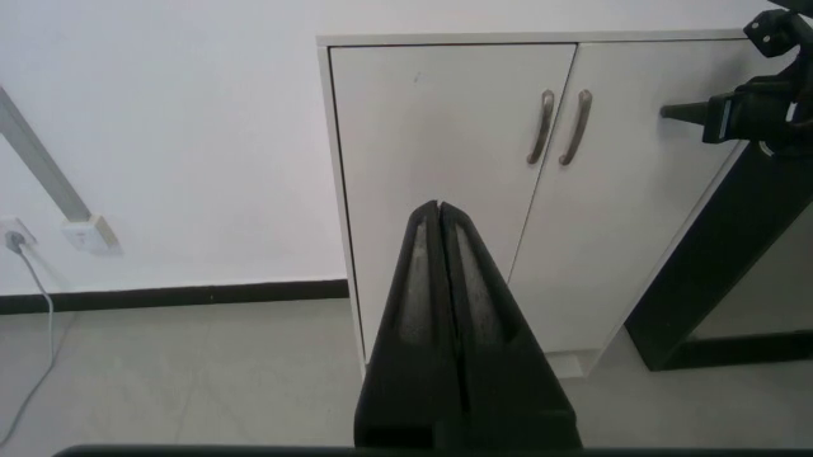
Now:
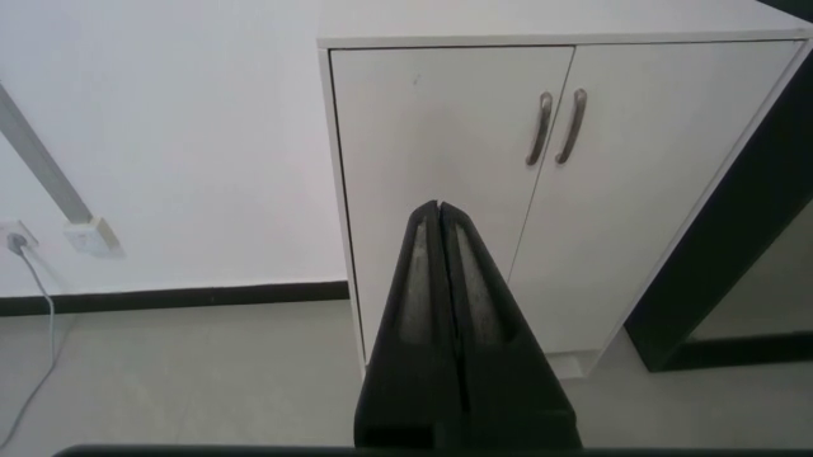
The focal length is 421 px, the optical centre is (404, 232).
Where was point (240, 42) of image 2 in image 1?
[239, 39]
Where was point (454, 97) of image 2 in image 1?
[455, 96]
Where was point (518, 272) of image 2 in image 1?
[519, 271]
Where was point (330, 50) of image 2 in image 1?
[330, 47]
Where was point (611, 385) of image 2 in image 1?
[611, 384]
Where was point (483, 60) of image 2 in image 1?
[484, 58]
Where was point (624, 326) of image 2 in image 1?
[624, 326]
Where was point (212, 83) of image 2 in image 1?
[211, 80]
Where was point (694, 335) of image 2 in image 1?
[694, 334]
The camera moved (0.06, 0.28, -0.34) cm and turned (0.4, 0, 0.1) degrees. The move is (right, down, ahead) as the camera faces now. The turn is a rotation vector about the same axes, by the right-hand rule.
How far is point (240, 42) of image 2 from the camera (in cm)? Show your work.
In image 1: (239, 39)
Lens distortion: small
Without the rotation = (239, 39) rotated by (-0.4, 0, -0.1) degrees = (239, 43)
Disparity in x = 239 − 240 = -1 px, too small to triangulate
Depth ≈ 62.3 cm
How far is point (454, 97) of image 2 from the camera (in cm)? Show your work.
In image 1: (455, 96)
Lens distortion: small
Without the rotation = (455, 96) rotated by (-0.4, 0, -0.1) degrees = (455, 99)
Disparity in y = 99 − 97 = 2 px, too small to triangulate
Depth ≈ 41.4 cm
